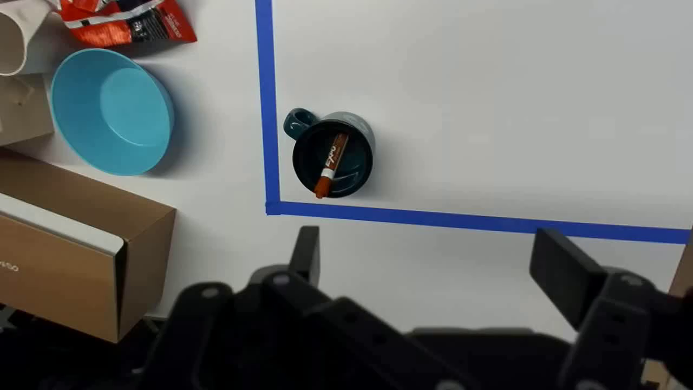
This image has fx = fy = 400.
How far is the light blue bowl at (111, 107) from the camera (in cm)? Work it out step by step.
Actual size ≈ 15.7 cm
Edges: (77, 153), (144, 70)
Size in the image = √((144 − 77)² + (153 − 70)²) = 107 px
Depth = focal length × actual size / size in the image = 400 × 15.7 / 107 = 58.7 cm
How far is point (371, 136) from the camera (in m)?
0.55
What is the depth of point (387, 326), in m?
0.09
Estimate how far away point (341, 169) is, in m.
0.59
